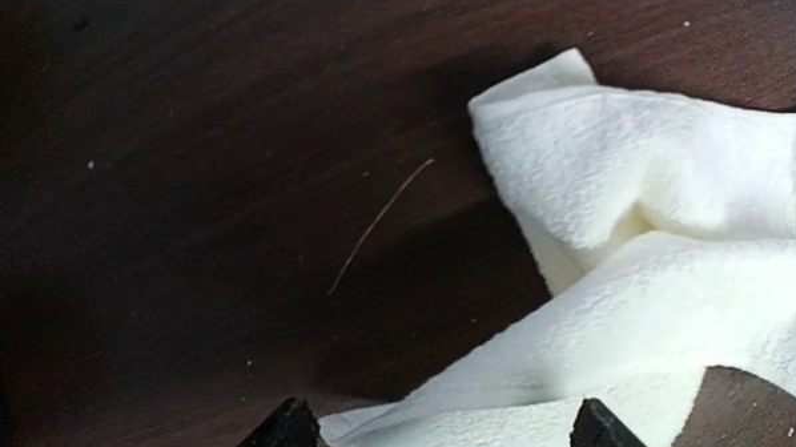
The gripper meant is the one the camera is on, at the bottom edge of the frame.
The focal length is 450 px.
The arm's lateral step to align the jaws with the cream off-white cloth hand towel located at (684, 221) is 7.6 centimeters right.
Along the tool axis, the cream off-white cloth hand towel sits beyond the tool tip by 4.9 centimeters.
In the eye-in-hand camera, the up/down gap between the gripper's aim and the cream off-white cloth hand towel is 2.7 centimeters up.
